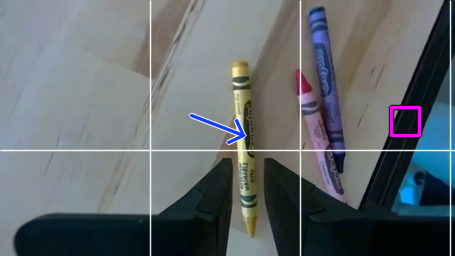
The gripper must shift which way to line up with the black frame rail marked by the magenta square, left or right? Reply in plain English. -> Right, that's it.
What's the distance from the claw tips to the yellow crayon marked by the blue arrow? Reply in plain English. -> That's about 0.017 m.
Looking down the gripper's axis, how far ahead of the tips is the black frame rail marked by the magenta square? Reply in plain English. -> Roughly 0.040 m.
